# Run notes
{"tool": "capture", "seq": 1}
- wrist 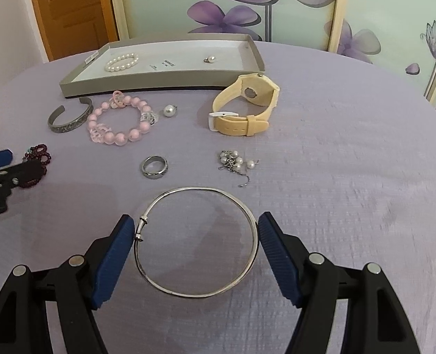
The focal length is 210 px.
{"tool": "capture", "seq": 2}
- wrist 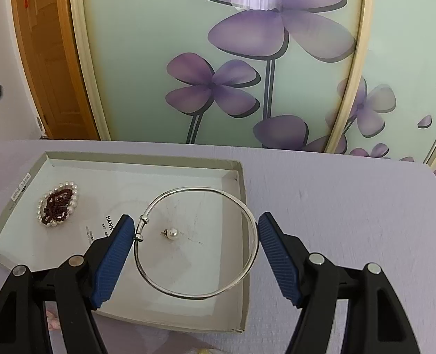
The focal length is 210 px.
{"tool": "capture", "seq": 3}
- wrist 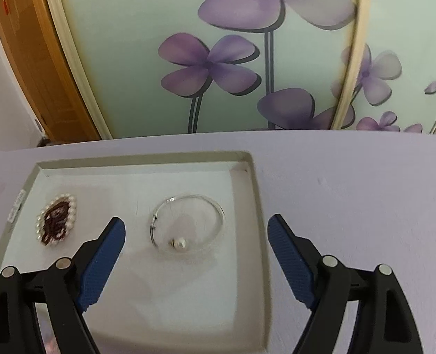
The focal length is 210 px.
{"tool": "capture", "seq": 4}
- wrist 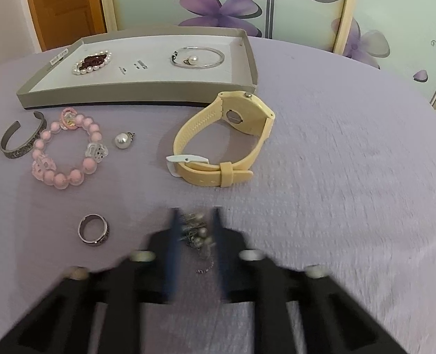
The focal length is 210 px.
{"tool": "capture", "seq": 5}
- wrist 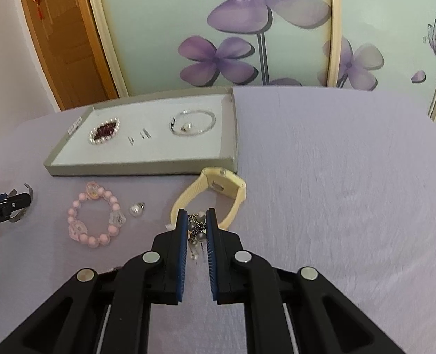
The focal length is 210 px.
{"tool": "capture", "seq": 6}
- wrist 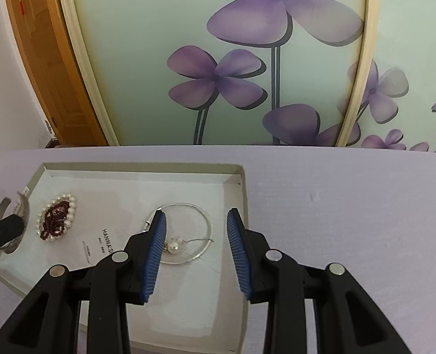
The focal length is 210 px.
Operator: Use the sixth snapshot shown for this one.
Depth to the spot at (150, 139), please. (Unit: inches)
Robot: 28.4 inches.
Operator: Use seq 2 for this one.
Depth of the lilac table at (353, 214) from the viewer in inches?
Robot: 9.5 inches.
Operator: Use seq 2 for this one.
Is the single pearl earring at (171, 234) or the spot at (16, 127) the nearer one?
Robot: The single pearl earring at (171, 234).
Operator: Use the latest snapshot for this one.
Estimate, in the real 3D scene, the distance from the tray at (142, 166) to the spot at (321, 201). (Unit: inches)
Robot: 8.6 inches.
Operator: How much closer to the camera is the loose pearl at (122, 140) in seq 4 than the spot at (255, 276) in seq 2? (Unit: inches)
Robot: 1.3 inches.
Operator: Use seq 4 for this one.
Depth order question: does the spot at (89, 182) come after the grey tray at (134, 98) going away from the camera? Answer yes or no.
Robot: No.
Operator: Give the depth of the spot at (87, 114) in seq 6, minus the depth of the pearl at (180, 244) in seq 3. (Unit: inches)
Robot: 16.4 inches.
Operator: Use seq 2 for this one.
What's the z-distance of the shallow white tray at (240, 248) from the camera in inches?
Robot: 8.0 inches.
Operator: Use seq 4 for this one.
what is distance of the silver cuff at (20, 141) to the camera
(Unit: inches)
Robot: 6.2 inches.
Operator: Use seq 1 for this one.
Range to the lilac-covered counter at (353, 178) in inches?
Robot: 6.7 inches.
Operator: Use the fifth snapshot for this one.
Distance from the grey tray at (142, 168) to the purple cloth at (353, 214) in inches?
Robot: 9.8 inches.
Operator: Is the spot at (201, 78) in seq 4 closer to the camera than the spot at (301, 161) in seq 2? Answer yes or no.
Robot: Yes.
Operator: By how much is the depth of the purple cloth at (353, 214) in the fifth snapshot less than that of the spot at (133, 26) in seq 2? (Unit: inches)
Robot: 9.5 inches.
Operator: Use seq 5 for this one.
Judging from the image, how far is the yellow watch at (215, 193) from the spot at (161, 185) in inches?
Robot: 2.6 inches.
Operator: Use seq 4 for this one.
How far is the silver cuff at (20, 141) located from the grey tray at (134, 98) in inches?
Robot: 5.7 inches.
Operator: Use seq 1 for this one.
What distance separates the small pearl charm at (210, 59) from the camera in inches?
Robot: 11.9 inches.
